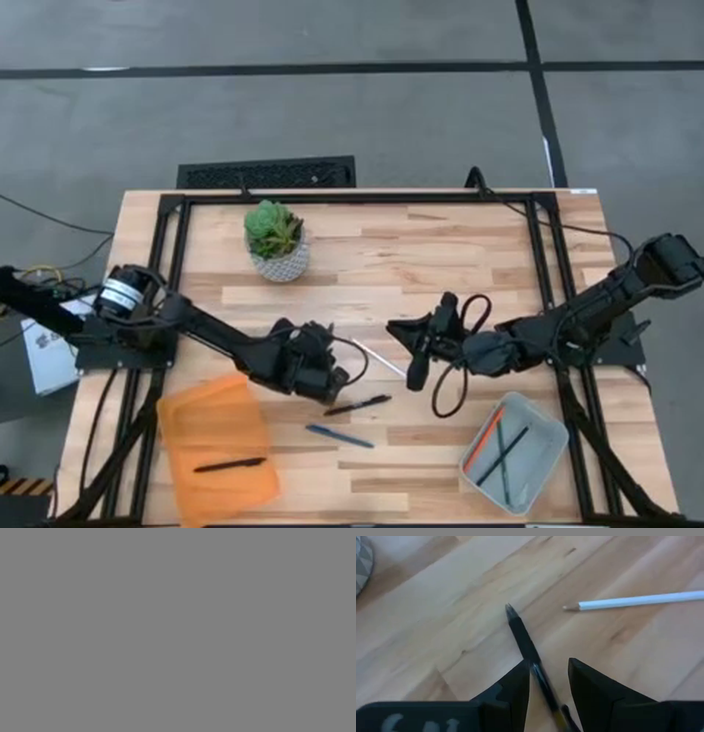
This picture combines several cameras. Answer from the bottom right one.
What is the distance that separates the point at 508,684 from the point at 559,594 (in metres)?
0.105

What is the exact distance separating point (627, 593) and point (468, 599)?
13.9 cm

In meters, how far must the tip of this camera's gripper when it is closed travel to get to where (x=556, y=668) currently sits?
0.025

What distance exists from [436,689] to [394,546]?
15.9cm

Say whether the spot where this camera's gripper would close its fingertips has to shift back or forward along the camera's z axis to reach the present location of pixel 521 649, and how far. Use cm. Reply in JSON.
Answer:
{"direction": "forward", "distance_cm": 2.3}

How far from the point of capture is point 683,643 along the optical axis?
13.4 cm

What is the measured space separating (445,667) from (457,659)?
0.036ft

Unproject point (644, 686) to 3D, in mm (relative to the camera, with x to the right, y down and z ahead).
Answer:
(81, 36, 125)

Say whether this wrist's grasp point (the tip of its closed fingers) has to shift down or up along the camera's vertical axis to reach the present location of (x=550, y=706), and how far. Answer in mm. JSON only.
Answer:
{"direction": "down", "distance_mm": 30}

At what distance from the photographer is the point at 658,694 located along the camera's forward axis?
0.123 m

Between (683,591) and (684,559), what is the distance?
3.6 cm

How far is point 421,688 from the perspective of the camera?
13.2 cm

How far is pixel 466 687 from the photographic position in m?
0.131

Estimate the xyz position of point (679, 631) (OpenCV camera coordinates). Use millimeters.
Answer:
(116, -3, 137)

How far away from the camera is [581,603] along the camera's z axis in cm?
14.4

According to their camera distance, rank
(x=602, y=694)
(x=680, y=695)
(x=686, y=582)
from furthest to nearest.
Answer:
(x=686, y=582) → (x=680, y=695) → (x=602, y=694)

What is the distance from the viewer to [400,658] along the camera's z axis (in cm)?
14.1

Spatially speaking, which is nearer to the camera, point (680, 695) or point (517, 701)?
point (517, 701)

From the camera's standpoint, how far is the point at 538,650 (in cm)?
13.8

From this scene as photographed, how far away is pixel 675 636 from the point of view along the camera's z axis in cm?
13.6

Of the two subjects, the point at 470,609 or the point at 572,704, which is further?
the point at 470,609

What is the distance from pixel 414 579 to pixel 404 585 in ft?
0.035

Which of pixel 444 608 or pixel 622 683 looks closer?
pixel 622 683

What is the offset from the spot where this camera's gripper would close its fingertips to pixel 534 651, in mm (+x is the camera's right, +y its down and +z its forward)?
(-8, -7, 21)

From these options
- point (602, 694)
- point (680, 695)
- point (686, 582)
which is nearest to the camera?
point (602, 694)

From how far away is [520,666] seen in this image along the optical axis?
93mm

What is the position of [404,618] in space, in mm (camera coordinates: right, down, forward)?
(-112, -15, 153)
